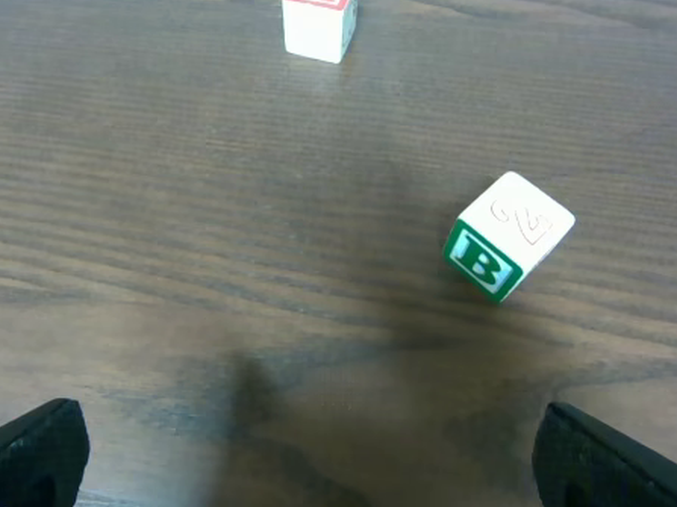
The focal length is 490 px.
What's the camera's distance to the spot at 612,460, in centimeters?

roughly 7.5 centimeters

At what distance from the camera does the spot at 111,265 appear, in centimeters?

roughly 19.4 centimeters

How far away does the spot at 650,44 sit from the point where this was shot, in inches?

roughly 10.4 inches

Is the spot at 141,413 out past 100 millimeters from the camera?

yes

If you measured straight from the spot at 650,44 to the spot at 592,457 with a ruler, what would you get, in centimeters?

roughly 26.2 centimeters

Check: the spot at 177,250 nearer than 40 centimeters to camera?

yes

